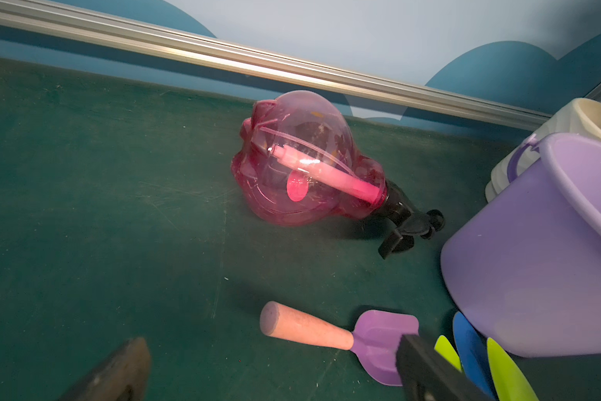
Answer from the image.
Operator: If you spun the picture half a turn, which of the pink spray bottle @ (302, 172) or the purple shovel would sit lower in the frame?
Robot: The pink spray bottle
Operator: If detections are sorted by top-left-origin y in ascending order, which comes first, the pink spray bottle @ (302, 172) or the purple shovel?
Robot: The pink spray bottle
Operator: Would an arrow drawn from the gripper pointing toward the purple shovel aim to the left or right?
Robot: Right
